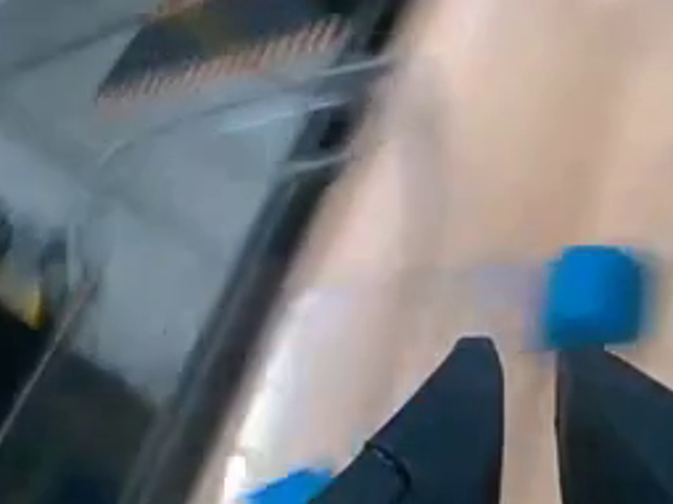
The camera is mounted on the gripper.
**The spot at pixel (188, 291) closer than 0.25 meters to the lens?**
no

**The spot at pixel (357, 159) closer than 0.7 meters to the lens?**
yes

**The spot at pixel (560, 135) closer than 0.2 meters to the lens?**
no

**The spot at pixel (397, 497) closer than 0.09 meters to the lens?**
yes

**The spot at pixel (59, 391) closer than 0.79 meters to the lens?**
yes

